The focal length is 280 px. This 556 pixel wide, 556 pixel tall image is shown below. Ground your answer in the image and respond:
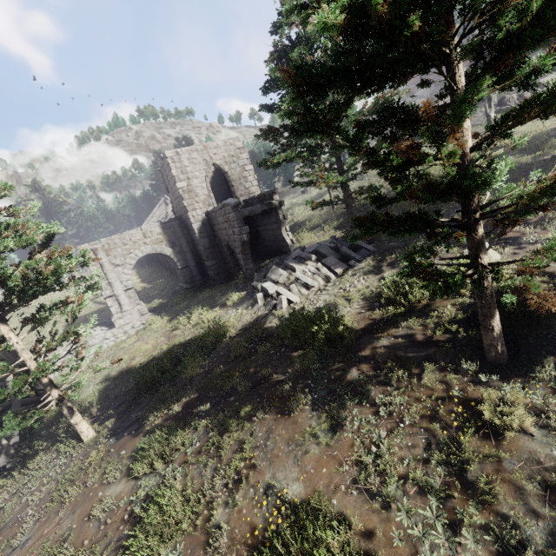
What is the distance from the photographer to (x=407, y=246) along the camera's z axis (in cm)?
1164

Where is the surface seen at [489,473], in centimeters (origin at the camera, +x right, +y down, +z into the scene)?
(302, 280, 397)

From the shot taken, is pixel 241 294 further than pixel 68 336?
Yes

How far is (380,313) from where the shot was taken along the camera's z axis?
829 cm

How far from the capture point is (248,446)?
5875 millimetres

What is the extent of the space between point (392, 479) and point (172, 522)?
13.6ft

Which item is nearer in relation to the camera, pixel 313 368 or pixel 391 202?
pixel 391 202

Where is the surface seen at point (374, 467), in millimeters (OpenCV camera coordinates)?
(1617, 3169, 4641)

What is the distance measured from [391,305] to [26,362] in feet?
36.9

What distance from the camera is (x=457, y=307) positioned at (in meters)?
7.13

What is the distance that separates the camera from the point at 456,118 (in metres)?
2.79

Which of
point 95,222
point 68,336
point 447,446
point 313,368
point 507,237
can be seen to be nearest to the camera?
point 447,446

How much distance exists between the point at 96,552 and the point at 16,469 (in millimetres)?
7876

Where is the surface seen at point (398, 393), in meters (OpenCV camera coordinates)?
(2.45, 2.35, 5.67)

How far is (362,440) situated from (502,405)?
240cm

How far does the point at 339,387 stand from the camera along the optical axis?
6.31 metres

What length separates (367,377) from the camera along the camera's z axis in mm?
6289

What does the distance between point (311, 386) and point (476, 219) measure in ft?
15.8

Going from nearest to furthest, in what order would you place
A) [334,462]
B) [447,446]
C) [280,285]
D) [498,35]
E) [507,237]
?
[498,35] → [447,446] → [334,462] → [507,237] → [280,285]

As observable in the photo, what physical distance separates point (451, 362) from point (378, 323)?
2317mm

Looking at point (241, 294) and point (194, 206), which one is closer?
point (241, 294)

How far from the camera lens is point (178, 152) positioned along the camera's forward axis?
19.1 metres

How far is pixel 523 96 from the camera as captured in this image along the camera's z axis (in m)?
32.7
